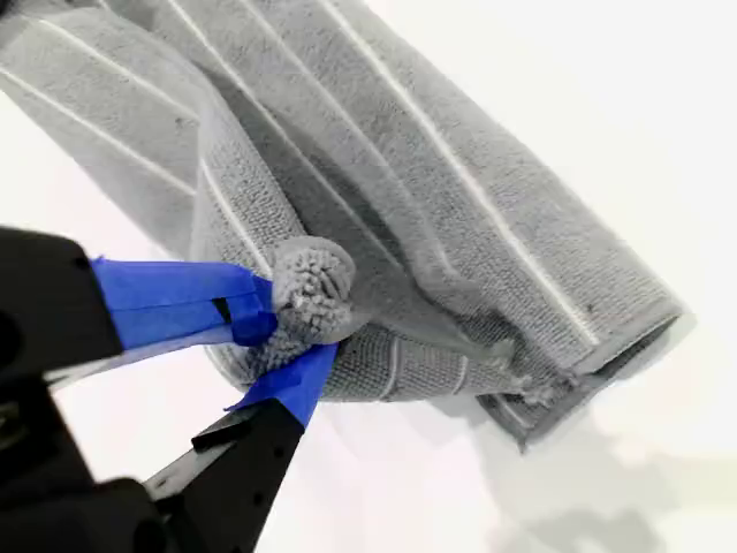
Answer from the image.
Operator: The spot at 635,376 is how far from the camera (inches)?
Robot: Somewhere near 6.7 in.
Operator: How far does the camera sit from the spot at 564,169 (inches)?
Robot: Around 7.0 in.
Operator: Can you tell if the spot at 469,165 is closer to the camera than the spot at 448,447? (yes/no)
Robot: yes
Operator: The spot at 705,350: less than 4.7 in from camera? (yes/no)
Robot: no
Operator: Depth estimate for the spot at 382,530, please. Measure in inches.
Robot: It's 9.6 in away.
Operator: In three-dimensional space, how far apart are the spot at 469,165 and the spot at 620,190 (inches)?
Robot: The distance is about 1.9 in.
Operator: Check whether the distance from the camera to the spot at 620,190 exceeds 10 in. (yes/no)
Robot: no
